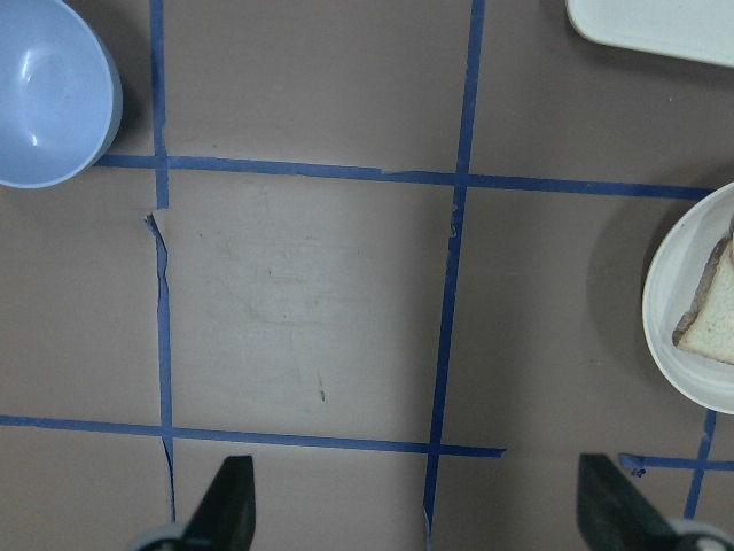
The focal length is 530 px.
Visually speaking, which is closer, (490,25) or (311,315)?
(490,25)

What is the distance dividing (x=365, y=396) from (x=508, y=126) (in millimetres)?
254

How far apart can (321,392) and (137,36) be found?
12.63 inches

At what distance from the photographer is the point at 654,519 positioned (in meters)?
0.111

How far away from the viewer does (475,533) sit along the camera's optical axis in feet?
1.627

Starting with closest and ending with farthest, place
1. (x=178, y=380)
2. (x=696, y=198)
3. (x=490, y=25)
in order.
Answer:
1. (x=490, y=25)
2. (x=696, y=198)
3. (x=178, y=380)

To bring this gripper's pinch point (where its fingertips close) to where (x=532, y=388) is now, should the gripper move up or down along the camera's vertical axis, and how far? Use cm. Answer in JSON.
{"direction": "down", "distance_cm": 3.9}

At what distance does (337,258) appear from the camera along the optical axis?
44.0 cm

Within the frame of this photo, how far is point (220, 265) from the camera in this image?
17.42 inches

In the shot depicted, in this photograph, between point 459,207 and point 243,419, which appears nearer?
point 459,207

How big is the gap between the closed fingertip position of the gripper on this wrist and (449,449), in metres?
0.336

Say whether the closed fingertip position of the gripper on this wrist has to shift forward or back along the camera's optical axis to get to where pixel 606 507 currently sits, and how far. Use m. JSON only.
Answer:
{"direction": "back", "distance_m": 0.033}

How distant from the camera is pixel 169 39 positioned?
40.4 centimetres

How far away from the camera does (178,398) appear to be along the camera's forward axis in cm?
47.0

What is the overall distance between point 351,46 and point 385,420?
12.24 inches

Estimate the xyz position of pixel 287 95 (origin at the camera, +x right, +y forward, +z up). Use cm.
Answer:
(-6.4, 41.2, 14.1)

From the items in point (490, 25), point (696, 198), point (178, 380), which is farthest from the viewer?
point (178, 380)

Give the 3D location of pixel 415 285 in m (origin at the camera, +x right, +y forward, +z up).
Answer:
(0.038, 0.444, -0.006)

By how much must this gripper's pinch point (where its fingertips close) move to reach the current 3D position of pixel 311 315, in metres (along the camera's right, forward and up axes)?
(-0.062, 0.291, 0.026)

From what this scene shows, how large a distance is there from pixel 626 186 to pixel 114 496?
0.525 meters

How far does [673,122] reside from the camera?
0.412 metres

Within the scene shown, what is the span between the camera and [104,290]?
449 mm

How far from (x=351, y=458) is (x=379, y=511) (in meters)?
0.060

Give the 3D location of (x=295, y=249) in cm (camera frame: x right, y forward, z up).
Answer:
(-6.2, 43.9, 2.3)

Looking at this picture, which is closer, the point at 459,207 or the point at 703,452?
the point at 459,207

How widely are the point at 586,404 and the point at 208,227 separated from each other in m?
0.357

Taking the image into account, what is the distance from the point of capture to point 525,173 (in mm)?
423
